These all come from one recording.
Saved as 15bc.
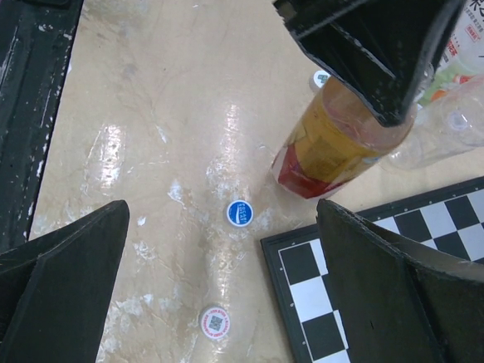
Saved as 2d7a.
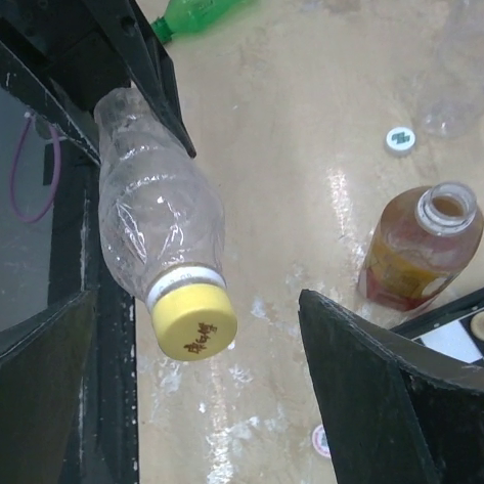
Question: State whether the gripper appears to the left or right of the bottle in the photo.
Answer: Right

